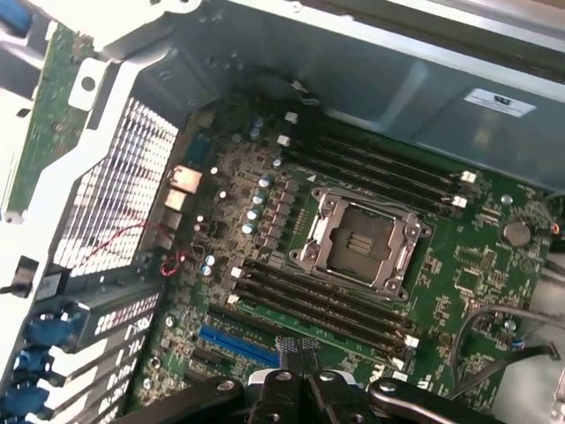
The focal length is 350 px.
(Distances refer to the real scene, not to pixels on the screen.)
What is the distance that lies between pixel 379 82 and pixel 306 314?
186mm

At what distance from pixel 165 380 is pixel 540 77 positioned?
33.2cm

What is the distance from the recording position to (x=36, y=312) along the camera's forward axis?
0.609 feet

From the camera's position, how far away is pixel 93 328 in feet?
0.678

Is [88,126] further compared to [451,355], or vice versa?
[451,355]

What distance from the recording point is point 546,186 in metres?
0.268

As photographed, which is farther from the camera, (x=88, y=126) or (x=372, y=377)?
(x=372, y=377)

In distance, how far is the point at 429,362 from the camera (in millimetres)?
281

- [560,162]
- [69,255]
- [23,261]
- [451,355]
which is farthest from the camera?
[451,355]

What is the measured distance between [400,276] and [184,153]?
0.672 ft

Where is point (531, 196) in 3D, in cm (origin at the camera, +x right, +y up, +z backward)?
(20.4, 1.6, -28.0)

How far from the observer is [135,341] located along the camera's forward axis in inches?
11.08

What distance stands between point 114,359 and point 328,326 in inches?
6.59

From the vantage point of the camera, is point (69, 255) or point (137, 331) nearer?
point (69, 255)

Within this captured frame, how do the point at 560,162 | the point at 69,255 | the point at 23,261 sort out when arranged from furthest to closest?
the point at 560,162 → the point at 69,255 → the point at 23,261

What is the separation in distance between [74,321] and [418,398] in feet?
0.615

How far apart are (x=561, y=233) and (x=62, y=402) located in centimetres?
38.1

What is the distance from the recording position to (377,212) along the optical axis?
0.284 meters

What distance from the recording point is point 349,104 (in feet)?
0.856

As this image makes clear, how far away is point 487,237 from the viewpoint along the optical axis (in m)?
0.281

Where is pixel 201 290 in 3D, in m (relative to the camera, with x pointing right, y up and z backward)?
(-0.070, -0.065, -0.303)

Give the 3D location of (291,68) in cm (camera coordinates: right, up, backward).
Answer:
(0.7, 10.0, -23.6)

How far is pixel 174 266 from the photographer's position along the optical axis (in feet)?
1.003
